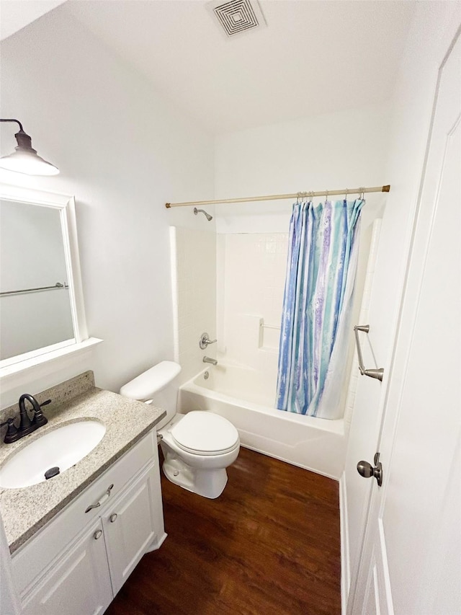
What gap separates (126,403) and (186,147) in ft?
6.00

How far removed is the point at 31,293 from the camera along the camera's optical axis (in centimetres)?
110

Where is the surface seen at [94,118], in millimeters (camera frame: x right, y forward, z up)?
(-683, 1232, 949)

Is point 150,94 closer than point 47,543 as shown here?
No

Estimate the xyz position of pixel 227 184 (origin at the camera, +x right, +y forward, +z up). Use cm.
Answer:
(-3, 226, 113)

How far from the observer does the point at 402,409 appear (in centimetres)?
57

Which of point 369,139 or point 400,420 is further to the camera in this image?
point 369,139

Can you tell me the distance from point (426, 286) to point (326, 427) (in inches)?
59.1

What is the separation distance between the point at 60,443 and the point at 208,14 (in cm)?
197

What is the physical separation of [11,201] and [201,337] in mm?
1615

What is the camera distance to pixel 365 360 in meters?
1.25

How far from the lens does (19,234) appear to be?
1.03 metres

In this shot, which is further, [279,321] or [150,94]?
[279,321]

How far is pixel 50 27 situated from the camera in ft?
3.36

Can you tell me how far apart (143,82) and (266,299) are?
5.76 feet

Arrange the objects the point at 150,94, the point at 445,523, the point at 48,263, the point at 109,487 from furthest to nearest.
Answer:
1. the point at 150,94
2. the point at 48,263
3. the point at 109,487
4. the point at 445,523

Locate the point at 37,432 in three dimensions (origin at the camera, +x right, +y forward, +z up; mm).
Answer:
(-798, 1015, -519)

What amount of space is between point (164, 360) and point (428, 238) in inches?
68.6

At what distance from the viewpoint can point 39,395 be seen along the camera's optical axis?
111 centimetres

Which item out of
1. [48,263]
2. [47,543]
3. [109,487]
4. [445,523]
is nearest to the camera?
[445,523]

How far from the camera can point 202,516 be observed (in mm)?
1469

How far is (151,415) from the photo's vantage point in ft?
3.75

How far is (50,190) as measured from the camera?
3.53ft
